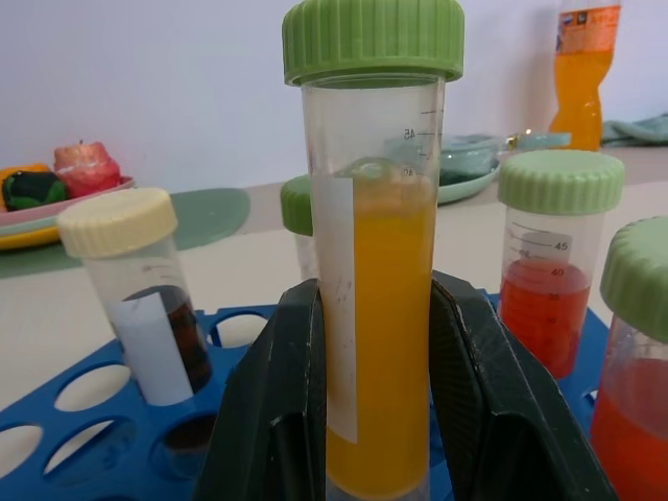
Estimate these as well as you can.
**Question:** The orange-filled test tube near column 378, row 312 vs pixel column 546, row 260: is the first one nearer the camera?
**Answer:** yes

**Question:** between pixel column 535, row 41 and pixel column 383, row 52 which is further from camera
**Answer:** Pixel column 535, row 41, by depth.

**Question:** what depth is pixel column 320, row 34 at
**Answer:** 6.7 centimeters.

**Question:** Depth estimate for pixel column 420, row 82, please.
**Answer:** Around 7.2 centimeters.

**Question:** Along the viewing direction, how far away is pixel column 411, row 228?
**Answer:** The depth is 7.8 centimeters.

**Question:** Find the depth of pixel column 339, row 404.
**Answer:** It's about 9.1 centimeters away.

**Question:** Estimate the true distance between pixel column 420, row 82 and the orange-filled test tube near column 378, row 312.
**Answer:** ~4.3 centimeters

